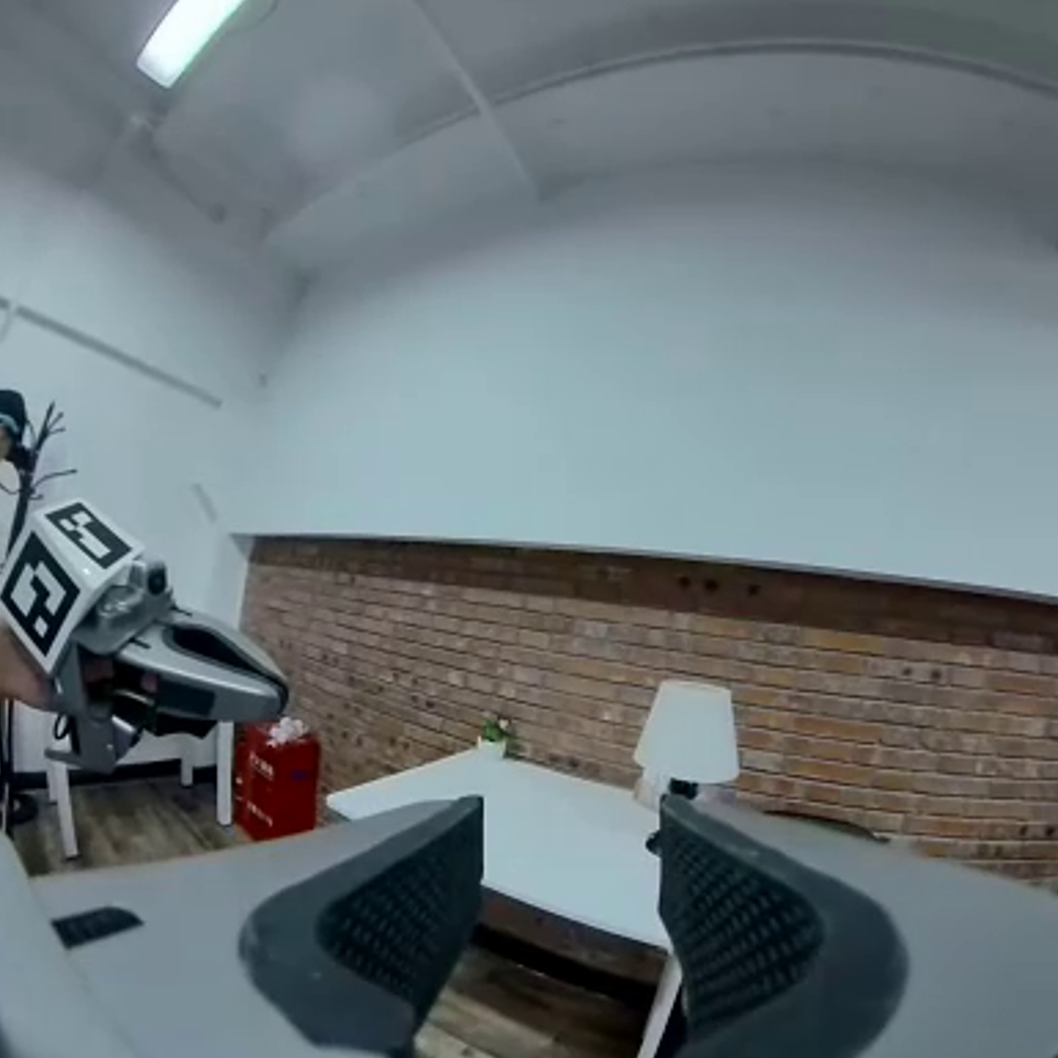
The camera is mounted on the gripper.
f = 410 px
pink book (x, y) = no pink book in view
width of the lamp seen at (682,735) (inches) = 7.6
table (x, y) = (496,834)
